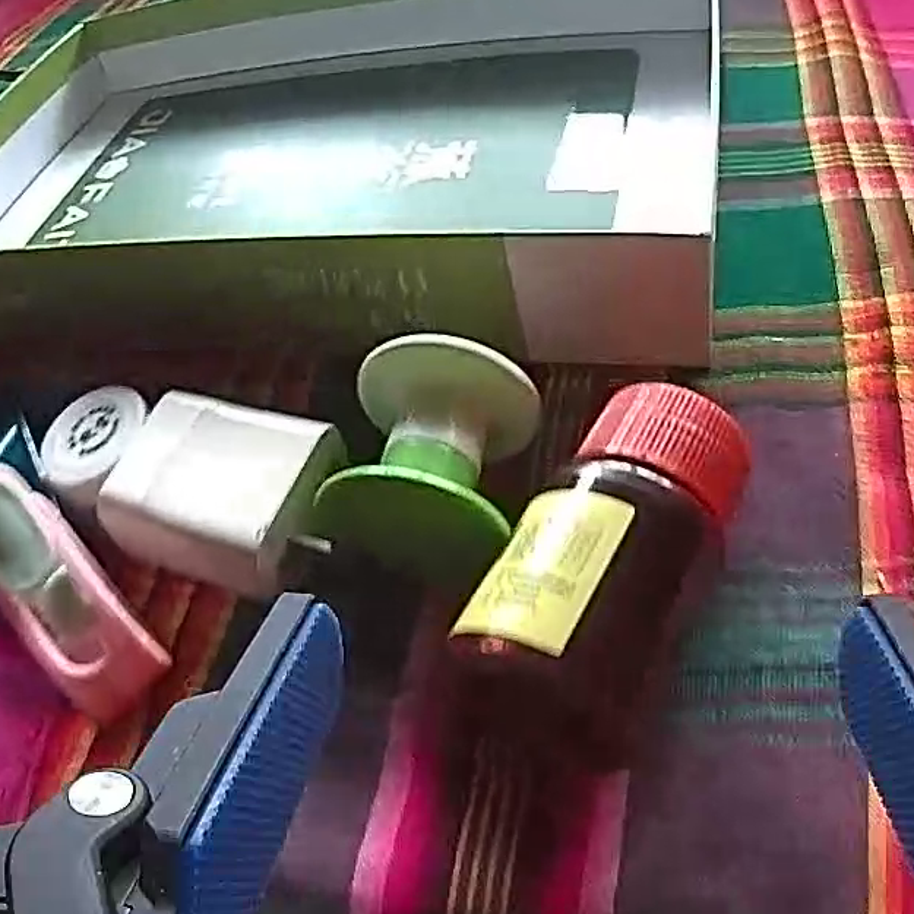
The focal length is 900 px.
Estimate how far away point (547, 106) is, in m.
0.254
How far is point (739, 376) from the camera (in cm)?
18.0
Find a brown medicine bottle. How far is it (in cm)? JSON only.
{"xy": [559, 644], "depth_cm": 11.3}
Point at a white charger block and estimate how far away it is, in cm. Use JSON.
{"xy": [209, 493], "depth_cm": 15.0}
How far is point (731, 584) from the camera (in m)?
0.149
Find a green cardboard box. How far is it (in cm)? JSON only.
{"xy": [478, 142], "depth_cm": 24.5}
